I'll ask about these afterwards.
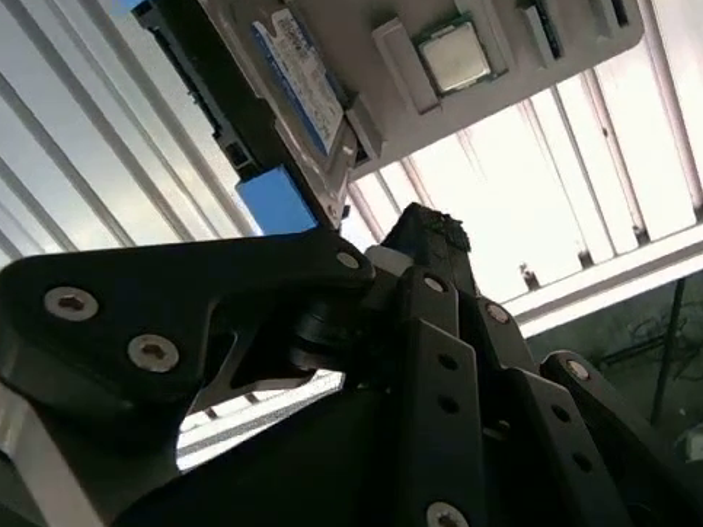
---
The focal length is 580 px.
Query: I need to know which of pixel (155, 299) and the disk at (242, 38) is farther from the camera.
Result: The disk at (242, 38) is the farther one.
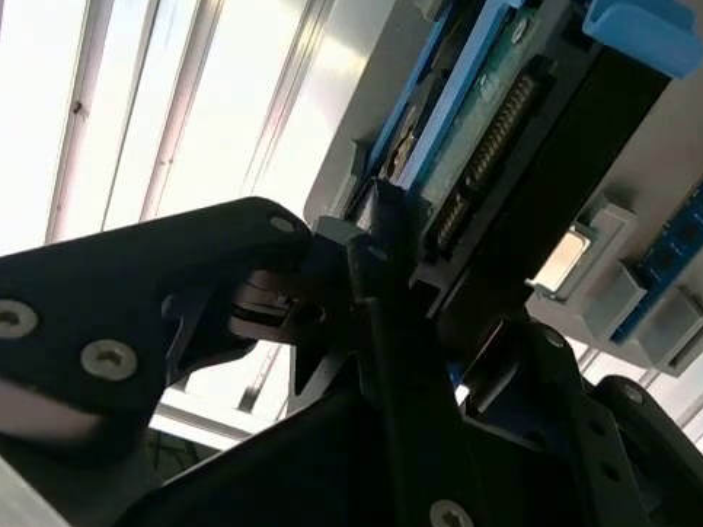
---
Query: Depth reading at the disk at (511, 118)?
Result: About 9.8cm.
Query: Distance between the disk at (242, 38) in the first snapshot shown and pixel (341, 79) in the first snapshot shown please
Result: Estimated: 13.7cm.
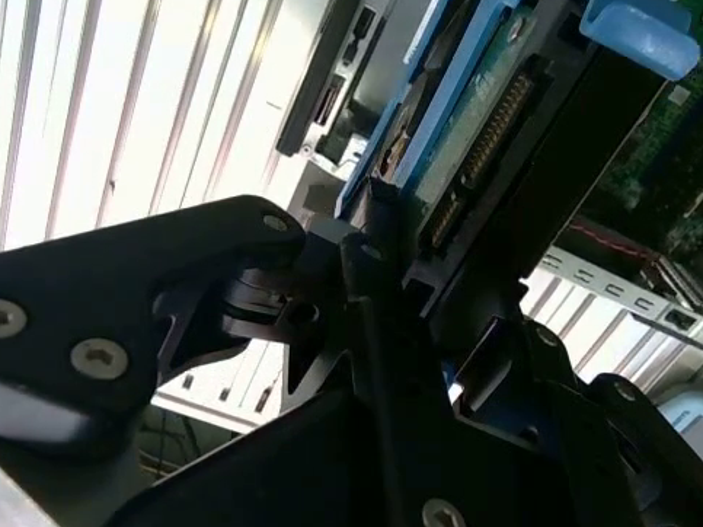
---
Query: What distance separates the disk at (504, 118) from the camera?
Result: I'd say 11.7cm.
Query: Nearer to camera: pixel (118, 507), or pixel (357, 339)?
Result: Pixel (118, 507) is closer to the camera.
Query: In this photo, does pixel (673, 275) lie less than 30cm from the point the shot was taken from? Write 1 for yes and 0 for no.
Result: 0
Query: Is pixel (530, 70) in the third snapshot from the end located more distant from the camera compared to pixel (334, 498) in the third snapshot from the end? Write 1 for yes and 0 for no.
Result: 1
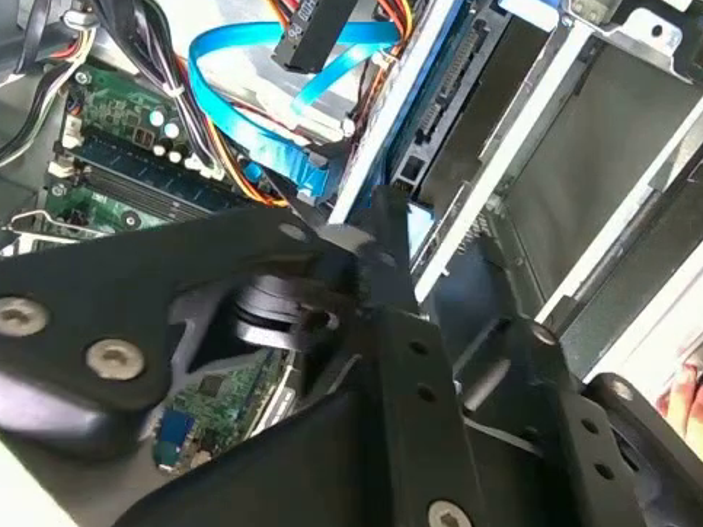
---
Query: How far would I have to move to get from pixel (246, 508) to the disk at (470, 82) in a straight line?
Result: Straight line: 14.7cm.
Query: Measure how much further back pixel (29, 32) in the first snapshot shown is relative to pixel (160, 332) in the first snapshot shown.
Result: About 27.4cm.
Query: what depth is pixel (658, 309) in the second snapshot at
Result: That's 28.2cm.
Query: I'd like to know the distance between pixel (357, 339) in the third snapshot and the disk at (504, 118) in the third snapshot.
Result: I get 5.7cm.
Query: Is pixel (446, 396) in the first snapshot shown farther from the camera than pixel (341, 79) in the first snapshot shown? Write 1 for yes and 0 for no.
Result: 0
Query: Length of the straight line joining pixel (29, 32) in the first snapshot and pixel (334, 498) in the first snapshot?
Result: They're about 37.6cm apart.
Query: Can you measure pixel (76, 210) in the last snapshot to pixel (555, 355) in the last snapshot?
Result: About 31.5cm, straight-line.
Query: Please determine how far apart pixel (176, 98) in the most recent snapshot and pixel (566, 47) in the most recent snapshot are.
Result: Just about 17.1cm.
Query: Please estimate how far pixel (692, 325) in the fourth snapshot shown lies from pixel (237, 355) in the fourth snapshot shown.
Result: Roughly 39.4cm.
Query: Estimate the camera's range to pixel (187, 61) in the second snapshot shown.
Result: I'd estimate 24.8cm.
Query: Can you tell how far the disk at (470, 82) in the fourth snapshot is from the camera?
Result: It's about 17.5cm away.
